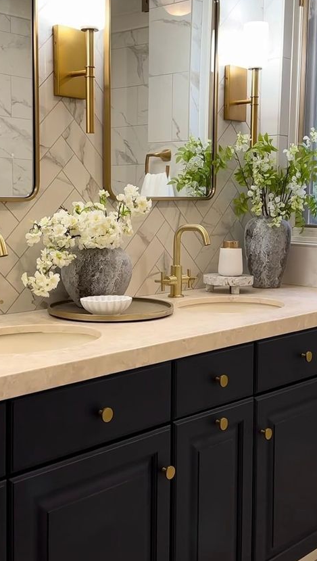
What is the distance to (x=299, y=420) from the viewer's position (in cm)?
224

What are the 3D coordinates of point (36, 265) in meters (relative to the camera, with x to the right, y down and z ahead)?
(-0.36, -0.04, 2.16)

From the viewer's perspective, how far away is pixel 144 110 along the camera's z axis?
2416 millimetres

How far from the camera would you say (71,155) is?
7.31 ft

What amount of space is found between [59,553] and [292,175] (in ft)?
5.44

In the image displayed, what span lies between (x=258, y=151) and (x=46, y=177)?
2.95 feet

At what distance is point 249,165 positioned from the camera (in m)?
2.72

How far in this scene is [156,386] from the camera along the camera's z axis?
1.72 metres

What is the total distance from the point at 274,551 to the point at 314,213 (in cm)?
121

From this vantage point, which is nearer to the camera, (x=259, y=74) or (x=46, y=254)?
(x=46, y=254)

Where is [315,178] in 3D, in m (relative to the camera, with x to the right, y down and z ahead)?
(0.62, -0.40, 2.87)

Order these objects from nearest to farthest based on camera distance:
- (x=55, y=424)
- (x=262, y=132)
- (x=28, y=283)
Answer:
(x=55, y=424), (x=28, y=283), (x=262, y=132)

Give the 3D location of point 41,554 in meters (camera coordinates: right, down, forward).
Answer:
(-0.24, 0.55, 1.49)

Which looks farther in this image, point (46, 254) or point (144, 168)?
point (144, 168)

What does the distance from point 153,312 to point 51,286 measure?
303 millimetres

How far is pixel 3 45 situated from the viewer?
1993 mm

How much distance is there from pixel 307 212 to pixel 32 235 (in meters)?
1.35

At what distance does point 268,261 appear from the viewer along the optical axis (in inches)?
106

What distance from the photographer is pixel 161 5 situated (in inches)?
96.6

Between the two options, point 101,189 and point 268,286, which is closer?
point 101,189

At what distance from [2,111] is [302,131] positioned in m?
1.38

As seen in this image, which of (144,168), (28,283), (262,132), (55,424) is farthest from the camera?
(262,132)

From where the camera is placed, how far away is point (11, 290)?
211 cm
